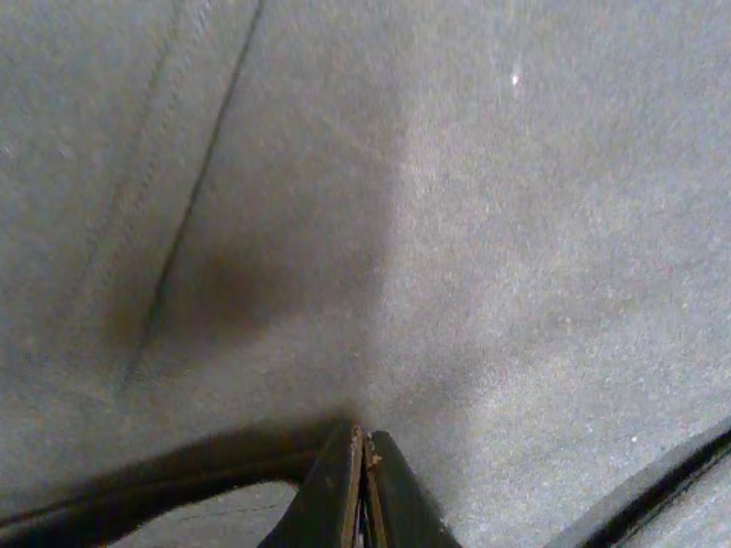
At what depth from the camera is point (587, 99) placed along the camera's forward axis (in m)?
0.132

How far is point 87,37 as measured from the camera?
116 mm

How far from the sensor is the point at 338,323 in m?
0.136

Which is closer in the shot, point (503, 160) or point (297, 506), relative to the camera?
point (297, 506)

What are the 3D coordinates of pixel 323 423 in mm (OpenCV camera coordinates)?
(-12, 43, 141)

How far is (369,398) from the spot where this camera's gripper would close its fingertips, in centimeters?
4.6

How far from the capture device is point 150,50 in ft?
0.386

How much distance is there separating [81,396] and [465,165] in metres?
0.120

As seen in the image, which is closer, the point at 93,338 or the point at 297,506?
the point at 297,506

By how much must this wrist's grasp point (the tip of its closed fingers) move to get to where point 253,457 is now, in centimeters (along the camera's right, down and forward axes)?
(-3.1, 1.8, 4.6)

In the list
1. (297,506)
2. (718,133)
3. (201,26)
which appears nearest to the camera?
(297,506)

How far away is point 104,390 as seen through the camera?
132mm

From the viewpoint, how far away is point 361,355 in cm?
13.9

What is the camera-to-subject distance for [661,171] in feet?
0.454

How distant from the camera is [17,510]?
0.136 m

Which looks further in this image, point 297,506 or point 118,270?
point 118,270

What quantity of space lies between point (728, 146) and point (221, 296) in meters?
0.148

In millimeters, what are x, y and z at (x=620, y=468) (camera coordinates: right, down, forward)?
(81, 62, 156)

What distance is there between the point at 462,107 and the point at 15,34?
108 millimetres

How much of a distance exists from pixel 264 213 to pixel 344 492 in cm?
7.9

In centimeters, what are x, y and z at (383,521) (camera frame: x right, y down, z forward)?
(0.2, 3.1, 6.1)

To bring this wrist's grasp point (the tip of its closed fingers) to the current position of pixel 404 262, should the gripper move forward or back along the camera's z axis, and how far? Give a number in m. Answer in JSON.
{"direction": "forward", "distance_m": 0.040}

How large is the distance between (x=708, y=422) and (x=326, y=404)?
123 millimetres

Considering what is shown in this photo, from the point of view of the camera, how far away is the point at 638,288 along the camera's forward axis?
0.475 feet

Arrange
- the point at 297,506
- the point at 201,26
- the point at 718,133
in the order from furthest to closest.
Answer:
the point at 718,133 > the point at 201,26 > the point at 297,506

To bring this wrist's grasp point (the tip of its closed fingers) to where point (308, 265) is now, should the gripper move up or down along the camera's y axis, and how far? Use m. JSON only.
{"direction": "up", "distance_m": 0.036}

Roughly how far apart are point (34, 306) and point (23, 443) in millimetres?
39
